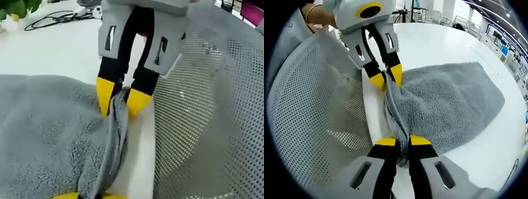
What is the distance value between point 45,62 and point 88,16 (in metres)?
0.39

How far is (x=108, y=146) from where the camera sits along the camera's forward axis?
11.7cm

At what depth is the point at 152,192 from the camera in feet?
0.40

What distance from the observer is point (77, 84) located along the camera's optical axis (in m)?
0.18

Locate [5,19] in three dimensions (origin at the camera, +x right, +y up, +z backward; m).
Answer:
(-0.487, 0.391, -0.373)

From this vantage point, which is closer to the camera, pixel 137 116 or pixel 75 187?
pixel 75 187

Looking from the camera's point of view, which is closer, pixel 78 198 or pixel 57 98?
pixel 78 198

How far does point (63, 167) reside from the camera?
0.349ft

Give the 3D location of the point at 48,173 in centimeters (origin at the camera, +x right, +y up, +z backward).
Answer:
(-7.2, -6.4, -10.0)

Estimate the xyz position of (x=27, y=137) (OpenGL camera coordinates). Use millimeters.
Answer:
(-110, -37, -120)

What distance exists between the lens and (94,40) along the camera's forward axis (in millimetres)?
341

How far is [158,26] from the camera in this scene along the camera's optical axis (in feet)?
0.41

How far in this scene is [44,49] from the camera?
294 millimetres

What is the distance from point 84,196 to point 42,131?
0.279 ft

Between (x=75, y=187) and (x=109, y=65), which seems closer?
(x=75, y=187)

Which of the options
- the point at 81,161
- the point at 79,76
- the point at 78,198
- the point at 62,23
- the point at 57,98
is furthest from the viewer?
the point at 62,23

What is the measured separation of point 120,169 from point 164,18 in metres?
0.15

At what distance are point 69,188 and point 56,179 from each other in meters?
0.01

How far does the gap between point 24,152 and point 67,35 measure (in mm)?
366

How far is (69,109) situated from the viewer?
157mm

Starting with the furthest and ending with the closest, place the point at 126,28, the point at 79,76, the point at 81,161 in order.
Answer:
the point at 79,76
the point at 126,28
the point at 81,161

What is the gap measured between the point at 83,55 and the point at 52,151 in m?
0.22

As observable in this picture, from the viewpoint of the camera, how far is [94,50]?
0.30m
